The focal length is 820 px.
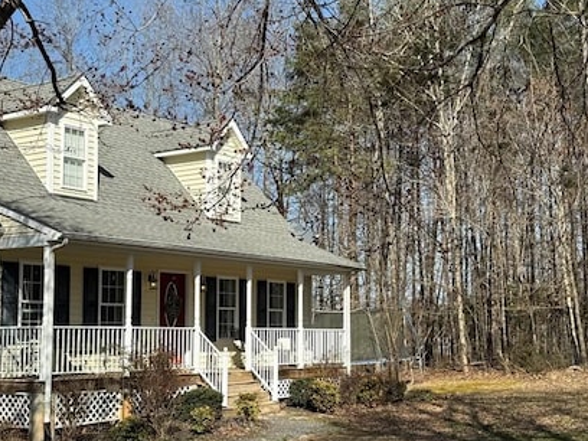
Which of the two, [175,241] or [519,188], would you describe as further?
[519,188]

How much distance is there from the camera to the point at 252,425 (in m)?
14.9

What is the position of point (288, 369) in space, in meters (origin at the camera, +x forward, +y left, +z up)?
(18.40, 0.11, -3.37)

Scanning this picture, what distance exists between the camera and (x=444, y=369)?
2675 cm

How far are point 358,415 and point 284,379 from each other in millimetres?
2046

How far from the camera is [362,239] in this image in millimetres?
32617

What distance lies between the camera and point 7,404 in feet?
45.4

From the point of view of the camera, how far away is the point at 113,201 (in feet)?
56.8

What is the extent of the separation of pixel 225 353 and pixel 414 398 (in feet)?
16.1

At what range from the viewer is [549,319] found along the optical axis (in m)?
25.6

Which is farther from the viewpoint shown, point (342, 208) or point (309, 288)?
point (342, 208)

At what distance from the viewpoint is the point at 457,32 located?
632 cm

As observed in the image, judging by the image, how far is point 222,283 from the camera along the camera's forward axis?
19.9m

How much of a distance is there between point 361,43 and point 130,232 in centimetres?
1073

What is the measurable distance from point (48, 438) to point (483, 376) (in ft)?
47.7

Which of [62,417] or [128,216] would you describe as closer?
[62,417]

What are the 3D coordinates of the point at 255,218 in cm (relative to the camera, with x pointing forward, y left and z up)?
(2156, 100, 5)

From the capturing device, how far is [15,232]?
14.3 metres

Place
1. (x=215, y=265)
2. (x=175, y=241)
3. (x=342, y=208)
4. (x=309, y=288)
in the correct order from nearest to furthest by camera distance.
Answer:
(x=175, y=241) < (x=215, y=265) < (x=309, y=288) < (x=342, y=208)

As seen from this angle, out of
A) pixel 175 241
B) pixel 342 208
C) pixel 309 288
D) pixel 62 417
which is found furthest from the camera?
pixel 342 208

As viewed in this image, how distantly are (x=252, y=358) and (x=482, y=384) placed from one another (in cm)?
753

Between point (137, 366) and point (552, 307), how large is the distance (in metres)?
15.1

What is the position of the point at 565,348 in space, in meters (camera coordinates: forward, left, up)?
(24.84, -8.27, -3.88)
